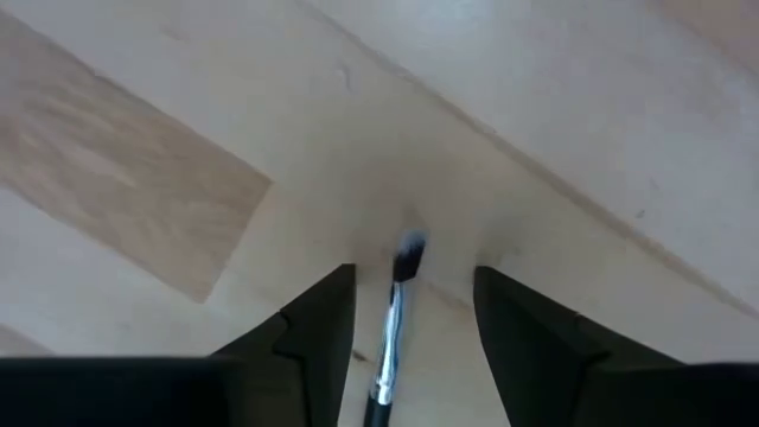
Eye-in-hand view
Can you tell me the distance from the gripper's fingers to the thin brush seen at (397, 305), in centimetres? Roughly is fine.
Approximately 1 centimetre.
